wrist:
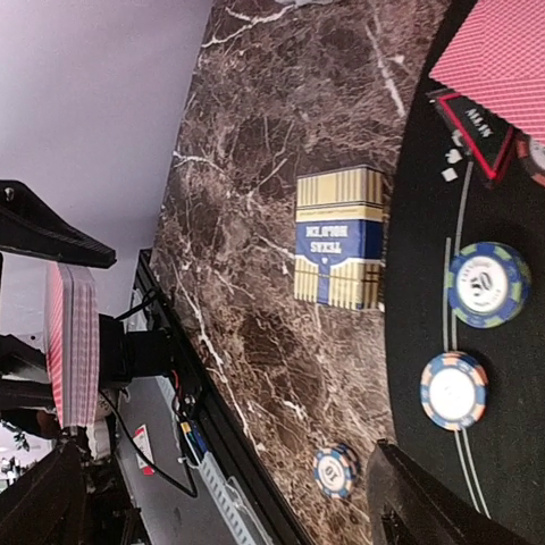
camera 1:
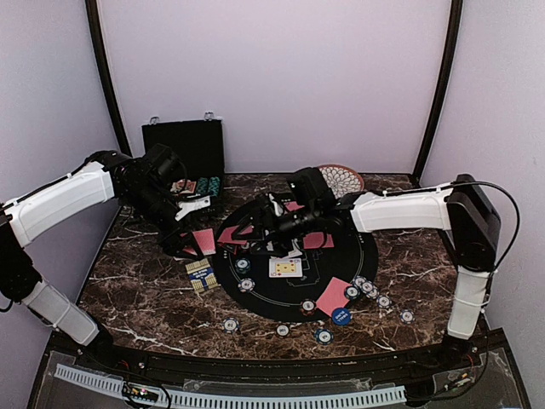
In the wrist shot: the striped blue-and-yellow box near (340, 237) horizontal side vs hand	Right
